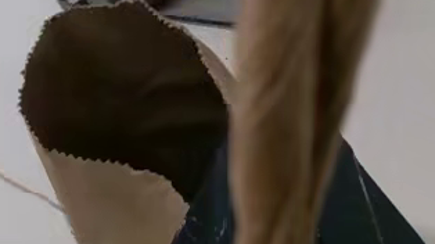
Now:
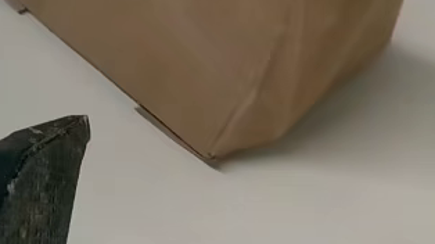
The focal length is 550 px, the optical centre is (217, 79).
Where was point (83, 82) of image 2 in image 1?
out of view
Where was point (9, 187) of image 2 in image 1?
on the gripper
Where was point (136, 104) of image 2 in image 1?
out of view
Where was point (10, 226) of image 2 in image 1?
on the gripper
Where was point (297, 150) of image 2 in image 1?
out of view
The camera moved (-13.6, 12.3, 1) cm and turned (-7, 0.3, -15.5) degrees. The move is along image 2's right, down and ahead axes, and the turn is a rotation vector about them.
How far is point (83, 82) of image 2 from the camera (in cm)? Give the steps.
Match in image 1: out of view, so can't triangulate
Depth by eye ≈ 26.2 cm
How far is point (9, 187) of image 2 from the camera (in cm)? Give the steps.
Match in image 1: it moves with the camera, so can't triangulate
Depth by eye ≈ 6.9 cm
